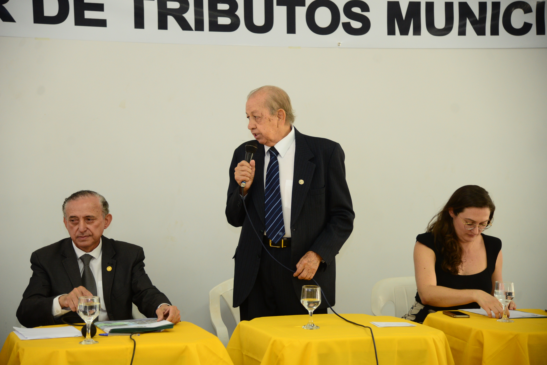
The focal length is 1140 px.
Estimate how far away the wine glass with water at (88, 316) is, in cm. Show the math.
Opposite edges: (88, 296), (88, 344)
Physical span ≈ 17.1 cm
Span in the image = 344 - 296 = 48 px
Distance from the camera = focal length · physical span / span in the image = 1140 · 17.1 / 48 = 406.1 cm
